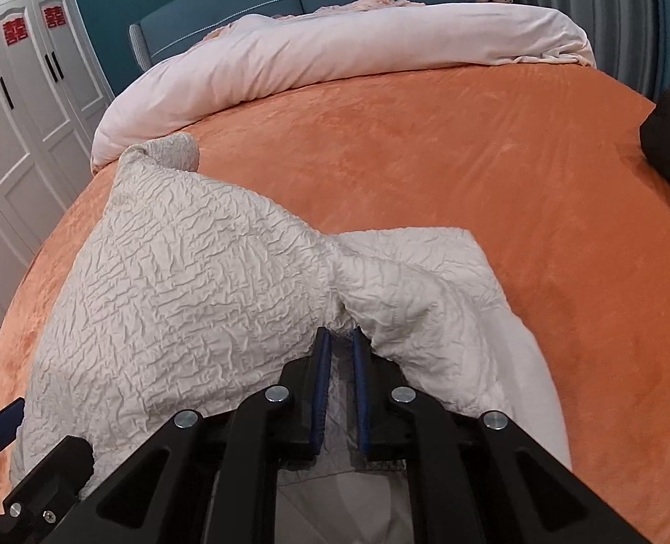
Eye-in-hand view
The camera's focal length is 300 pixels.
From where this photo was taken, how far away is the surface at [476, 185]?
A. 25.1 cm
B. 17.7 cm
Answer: A
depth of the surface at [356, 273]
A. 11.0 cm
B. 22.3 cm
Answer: A
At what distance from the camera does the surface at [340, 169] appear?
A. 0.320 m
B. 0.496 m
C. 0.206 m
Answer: A
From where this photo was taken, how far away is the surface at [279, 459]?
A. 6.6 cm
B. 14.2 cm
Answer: A
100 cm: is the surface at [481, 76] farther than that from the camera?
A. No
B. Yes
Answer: A
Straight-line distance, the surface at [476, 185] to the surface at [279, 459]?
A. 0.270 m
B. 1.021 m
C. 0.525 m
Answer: A
